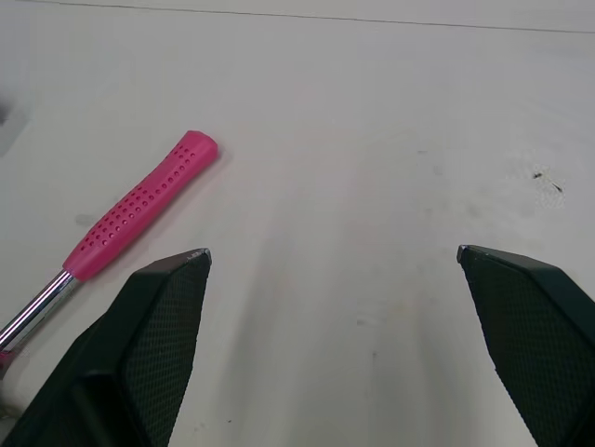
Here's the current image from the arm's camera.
The distance from the camera to point (x=410, y=424) is 13.3 cm.
The distance from the camera to point (x=539, y=231) is 16.9 cm.
The distance from the camera to point (x=356, y=288) is 16.5 cm.
The distance from the camera to point (x=348, y=154) is 20.3 cm.
The distance from the camera to point (x=348, y=213) is 18.5 cm.
The distance from the camera to point (x=177, y=221) is 19.4 cm.
Seen from the camera, point (x=196, y=222) lies at a depth of 19.2 cm.
